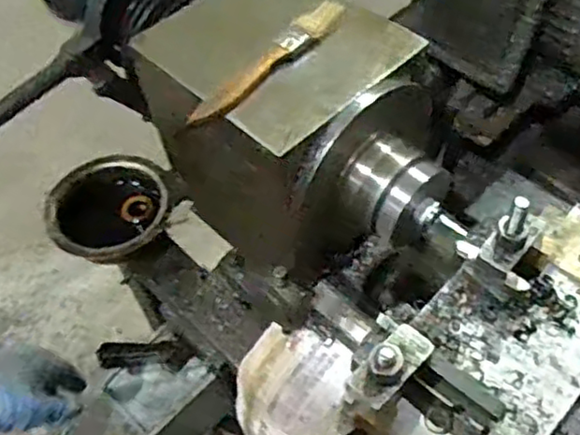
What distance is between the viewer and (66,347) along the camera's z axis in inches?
60.15

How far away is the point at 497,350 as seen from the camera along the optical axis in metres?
0.44

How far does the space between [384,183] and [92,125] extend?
150.4 cm

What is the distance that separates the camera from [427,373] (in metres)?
0.42

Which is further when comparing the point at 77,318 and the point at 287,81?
the point at 77,318

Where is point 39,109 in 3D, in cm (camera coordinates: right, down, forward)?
(-61.7, -26.9, 167.3)

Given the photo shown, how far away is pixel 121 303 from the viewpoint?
157.2cm

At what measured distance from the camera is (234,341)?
708mm

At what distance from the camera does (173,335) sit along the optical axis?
73.0 centimetres

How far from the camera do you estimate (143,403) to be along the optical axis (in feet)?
2.38

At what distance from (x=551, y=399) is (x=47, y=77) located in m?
0.50

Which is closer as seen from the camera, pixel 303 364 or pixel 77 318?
pixel 303 364

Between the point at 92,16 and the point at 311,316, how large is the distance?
1.111 ft

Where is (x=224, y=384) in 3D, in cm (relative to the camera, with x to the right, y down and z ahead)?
(-6.8, 17.5, 71.7)

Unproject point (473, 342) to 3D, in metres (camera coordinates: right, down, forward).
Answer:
(0.125, 0.085, 0.445)

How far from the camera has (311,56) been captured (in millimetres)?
482

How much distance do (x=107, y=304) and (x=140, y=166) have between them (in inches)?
35.03

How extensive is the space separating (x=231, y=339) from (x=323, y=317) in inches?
6.71

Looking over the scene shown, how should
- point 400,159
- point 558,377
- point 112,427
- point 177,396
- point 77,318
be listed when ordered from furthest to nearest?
point 77,318 > point 112,427 > point 177,396 > point 400,159 > point 558,377

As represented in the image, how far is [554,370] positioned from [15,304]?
1.42 meters

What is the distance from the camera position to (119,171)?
79.5cm

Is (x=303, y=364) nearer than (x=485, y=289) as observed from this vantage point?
No

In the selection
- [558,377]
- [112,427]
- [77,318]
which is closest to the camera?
[558,377]
